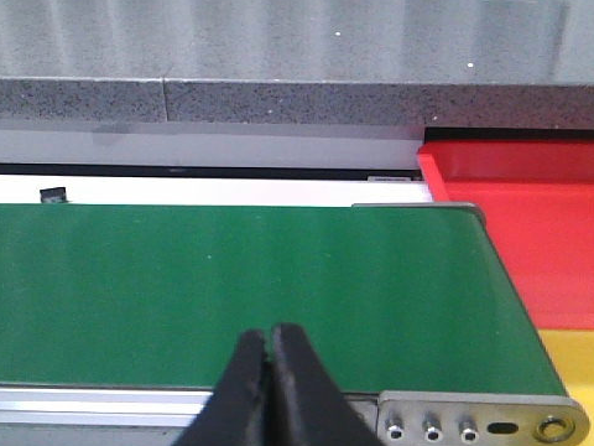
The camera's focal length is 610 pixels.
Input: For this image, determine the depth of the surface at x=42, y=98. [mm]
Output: 516 millimetres
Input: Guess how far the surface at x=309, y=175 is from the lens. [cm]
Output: 56.7 centimetres
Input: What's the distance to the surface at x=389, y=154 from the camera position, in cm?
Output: 55.5 centimetres
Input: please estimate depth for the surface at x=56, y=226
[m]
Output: 0.348 metres
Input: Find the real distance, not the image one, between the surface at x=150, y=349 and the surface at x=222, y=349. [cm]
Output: 3.1 centimetres
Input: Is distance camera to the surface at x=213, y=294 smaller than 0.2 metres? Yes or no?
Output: no
